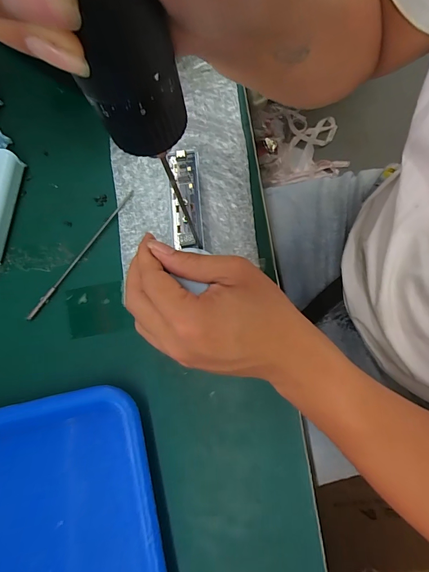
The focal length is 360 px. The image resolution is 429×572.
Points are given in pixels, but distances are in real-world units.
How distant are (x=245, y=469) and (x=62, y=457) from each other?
0.501 feet

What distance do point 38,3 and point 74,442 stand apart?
0.994ft

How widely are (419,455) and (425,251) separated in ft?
0.50

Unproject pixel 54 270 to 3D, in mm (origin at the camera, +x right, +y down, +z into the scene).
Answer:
(-145, -14, 326)

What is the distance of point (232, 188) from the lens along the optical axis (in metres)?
0.33

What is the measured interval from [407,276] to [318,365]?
0.441 ft

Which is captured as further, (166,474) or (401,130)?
(401,130)

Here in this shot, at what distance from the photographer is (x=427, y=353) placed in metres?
0.33

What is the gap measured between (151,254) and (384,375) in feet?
1.02

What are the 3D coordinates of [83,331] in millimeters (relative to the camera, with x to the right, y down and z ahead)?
(-115, 40, 316)

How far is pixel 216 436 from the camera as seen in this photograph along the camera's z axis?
0.29 meters

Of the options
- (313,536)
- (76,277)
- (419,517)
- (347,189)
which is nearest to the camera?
(419,517)

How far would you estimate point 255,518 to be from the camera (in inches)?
11.02

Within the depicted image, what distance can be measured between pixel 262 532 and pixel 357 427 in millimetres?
123

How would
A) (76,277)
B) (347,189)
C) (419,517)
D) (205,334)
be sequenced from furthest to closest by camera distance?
(347,189)
(76,277)
(419,517)
(205,334)

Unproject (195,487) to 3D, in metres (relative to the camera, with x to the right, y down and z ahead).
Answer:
(-0.015, 0.162, 0.289)

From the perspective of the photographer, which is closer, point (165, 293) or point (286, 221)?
point (165, 293)

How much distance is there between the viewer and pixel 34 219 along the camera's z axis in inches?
13.19

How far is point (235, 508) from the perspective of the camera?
28.3 centimetres

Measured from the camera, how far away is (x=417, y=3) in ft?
0.75

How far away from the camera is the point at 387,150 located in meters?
0.52

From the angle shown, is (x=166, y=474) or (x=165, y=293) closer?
(x=165, y=293)

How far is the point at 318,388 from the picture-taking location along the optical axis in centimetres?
23.1
